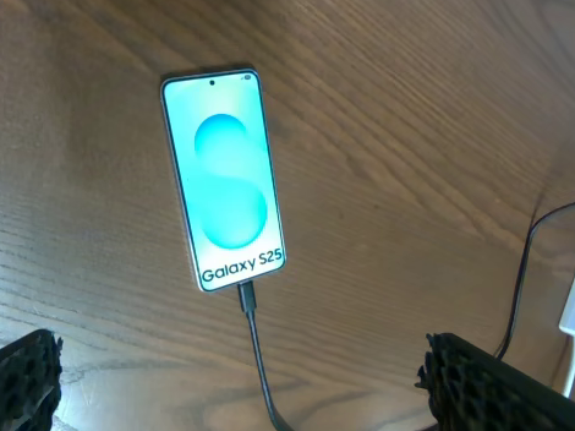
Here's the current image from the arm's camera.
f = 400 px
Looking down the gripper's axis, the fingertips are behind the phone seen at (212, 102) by 0.197 meters.
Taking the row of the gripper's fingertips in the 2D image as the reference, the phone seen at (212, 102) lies above it.
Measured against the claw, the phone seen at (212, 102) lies left.
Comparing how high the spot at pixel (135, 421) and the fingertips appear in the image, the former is lower.
